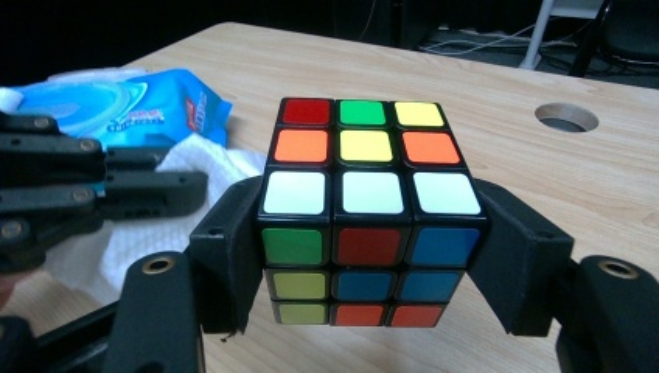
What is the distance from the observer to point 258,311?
7.63 inches

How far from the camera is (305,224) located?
0.244 ft

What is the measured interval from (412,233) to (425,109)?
45mm

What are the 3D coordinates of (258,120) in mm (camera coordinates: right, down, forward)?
(-71, -69, 347)

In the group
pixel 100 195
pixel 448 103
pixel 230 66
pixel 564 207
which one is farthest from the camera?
pixel 230 66

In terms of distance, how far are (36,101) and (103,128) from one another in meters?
0.083

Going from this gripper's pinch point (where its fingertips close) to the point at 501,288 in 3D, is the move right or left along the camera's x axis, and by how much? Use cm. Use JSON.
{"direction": "right", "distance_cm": 3.0}

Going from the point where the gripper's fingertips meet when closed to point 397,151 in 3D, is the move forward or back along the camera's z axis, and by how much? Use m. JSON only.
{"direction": "back", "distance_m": 0.021}

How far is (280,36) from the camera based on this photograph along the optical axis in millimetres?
522

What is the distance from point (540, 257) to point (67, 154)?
0.538 feet

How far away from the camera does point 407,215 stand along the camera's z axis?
76 mm

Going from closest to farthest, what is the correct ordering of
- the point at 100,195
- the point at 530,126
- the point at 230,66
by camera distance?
the point at 100,195
the point at 530,126
the point at 230,66

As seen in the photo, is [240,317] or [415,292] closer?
[240,317]

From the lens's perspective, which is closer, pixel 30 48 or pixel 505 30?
pixel 30 48

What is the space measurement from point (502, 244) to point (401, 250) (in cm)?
2.2

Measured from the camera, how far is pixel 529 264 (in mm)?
67

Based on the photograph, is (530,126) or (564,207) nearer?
(564,207)

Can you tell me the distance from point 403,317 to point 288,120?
69mm

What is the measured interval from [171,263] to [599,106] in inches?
15.09

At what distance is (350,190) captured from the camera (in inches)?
3.16

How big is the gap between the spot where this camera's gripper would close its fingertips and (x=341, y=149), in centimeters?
3.0

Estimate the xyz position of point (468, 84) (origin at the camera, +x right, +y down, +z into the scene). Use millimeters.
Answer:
(151, -110, 360)

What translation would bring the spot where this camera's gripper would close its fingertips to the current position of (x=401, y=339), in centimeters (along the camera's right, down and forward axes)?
(2.9, 7.1, 6.3)

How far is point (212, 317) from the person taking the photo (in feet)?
0.233

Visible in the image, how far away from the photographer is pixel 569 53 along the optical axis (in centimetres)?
165.2

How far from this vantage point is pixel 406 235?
7.8cm

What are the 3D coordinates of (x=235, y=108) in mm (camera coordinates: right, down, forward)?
(-102, -87, 371)
